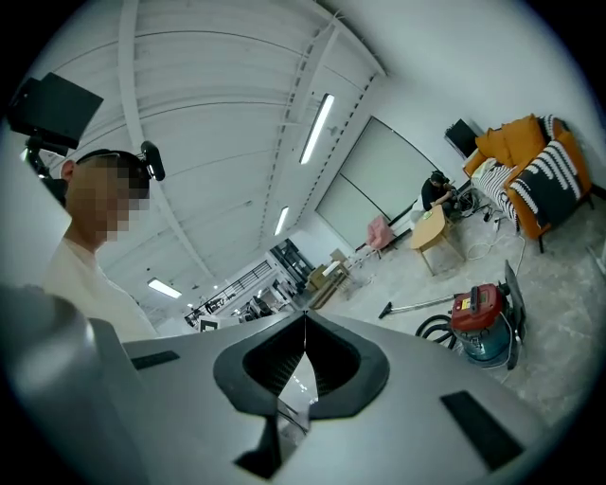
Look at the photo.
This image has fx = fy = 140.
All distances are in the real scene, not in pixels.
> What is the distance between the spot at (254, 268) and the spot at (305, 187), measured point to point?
A straight line from the spot at (254, 268) to the spot at (305, 187) would be 4.70 m long.
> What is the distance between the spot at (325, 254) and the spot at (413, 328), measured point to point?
A straight line from the spot at (325, 254) to the spot at (413, 328) would be 5.00 m long.
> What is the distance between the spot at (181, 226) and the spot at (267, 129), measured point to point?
A straight line from the spot at (181, 226) to the spot at (267, 129) would be 1.95 m long.
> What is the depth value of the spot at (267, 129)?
From the lens, the spot at (267, 129) is about 1.68 m away.
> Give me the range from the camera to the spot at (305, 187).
The spot at (305, 187) appears at a camera distance of 4.02 m.
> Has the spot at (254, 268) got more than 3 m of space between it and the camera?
yes
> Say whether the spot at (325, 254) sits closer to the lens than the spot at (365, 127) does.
no
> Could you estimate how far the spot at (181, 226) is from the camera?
The distance from the camera to the spot at (181, 226) is 1.82 m.
